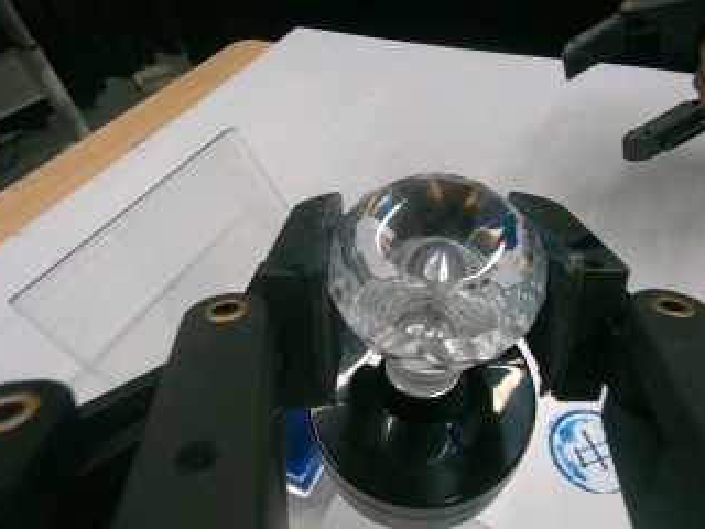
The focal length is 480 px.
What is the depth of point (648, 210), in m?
0.337
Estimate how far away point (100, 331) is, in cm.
22.3
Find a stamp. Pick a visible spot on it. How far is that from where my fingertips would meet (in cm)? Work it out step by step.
Where the fingertips would meet: pixel (422, 244), depth ≈ 10.8 cm
Stamp: pixel (580, 455), depth ≈ 22.3 cm
Ahead = object depth - fingertip depth = 22.3 - 10.8 = 11.5 cm
Right of the fingertips ≈ 7.9 cm
Down from the fingertips ≈ 9.3 cm
Total distance = √(ahead² + right² + down²) = √(11.5² + 7.9² + 9.3²) = 16.8 cm
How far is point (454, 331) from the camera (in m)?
0.081
